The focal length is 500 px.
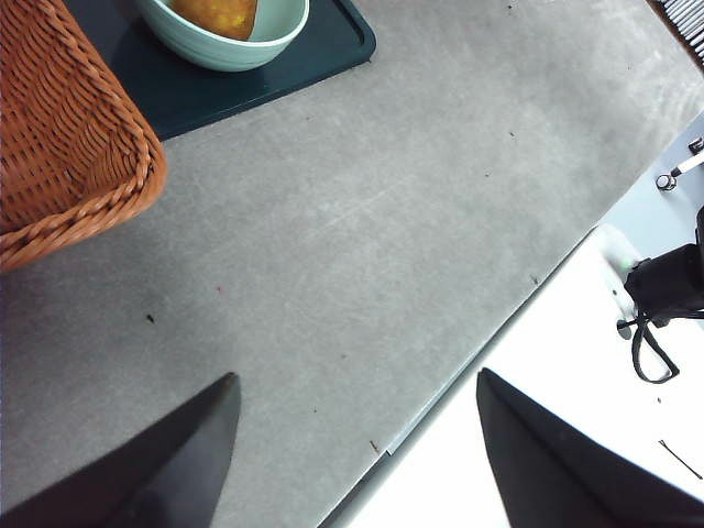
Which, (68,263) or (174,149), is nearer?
(68,263)

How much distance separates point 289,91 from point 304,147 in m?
0.05

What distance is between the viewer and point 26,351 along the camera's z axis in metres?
0.25

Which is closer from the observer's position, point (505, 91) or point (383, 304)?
point (383, 304)

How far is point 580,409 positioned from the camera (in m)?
0.41

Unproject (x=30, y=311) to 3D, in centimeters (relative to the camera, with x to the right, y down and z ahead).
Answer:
(-17.1, 2.4, 26.0)

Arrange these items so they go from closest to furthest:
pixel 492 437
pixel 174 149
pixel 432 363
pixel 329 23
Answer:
pixel 492 437 < pixel 174 149 < pixel 432 363 < pixel 329 23

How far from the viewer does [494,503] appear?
0.34 meters

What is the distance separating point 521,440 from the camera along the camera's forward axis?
93mm

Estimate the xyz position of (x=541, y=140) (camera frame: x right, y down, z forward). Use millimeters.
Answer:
(192, -132, 530)

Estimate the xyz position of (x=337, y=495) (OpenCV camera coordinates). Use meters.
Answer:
(-0.014, 0.137, 0.298)

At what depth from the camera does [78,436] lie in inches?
9.88

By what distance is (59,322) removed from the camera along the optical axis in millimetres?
265

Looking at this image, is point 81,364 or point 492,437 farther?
point 81,364

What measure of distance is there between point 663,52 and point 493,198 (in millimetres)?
528

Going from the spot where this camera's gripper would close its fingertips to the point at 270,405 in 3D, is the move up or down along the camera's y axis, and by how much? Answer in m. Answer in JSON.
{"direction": "down", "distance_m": 0.055}

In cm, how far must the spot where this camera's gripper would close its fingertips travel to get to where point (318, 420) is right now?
19.9

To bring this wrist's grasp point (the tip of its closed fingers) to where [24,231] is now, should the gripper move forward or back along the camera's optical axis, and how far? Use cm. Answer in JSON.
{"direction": "forward", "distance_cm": 9.3}

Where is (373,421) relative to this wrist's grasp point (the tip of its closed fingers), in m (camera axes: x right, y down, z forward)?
(0.008, 0.073, 0.202)

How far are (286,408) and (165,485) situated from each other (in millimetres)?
224

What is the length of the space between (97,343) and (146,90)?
0.17 meters

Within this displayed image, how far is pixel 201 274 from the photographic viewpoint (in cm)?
30.9

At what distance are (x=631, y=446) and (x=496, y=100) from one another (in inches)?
13.70

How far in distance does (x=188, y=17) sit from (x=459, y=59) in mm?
286

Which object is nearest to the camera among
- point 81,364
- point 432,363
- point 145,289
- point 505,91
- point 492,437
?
point 492,437

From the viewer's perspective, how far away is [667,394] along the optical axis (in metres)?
0.47

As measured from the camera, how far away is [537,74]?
575 mm
